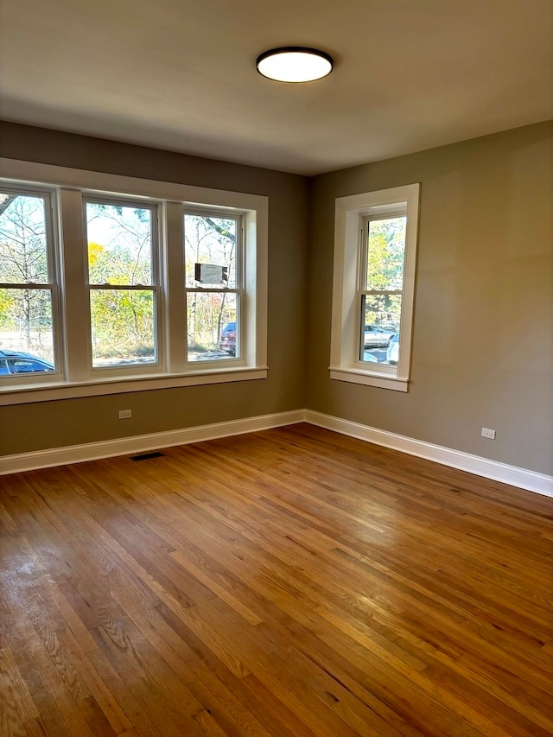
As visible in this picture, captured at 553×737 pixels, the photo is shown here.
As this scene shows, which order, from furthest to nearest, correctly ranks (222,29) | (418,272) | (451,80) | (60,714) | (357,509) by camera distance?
(418,272) > (357,509) > (451,80) > (222,29) > (60,714)

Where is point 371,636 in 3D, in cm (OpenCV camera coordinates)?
(40, 114, 213)

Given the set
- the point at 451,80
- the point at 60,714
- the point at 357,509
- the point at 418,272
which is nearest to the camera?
the point at 60,714

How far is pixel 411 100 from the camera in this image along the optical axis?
3.13 metres

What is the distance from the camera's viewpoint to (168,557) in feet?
9.02

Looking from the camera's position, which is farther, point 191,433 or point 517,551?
point 191,433

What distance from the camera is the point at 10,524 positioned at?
3107 millimetres

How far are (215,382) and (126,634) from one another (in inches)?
119

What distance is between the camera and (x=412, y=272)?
14.6 ft

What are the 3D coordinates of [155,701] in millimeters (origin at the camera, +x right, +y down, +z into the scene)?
(-429, 1174, 1777)

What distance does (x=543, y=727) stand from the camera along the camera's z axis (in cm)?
170

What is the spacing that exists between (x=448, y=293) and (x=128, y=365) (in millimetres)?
2866

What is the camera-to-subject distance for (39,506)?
132 inches

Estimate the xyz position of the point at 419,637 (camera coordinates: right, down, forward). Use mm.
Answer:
(606, 1138, 2133)

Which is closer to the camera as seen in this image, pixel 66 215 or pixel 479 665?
pixel 479 665

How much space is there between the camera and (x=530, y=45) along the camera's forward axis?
2412 millimetres

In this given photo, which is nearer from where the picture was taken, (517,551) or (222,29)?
(222,29)

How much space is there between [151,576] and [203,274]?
3.04 meters

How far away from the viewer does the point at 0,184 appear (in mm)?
3783

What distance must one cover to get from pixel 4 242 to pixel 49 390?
1.18 m

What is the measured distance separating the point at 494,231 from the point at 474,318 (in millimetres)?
681

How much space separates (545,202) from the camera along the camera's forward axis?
11.6ft

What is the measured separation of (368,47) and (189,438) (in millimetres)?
3538
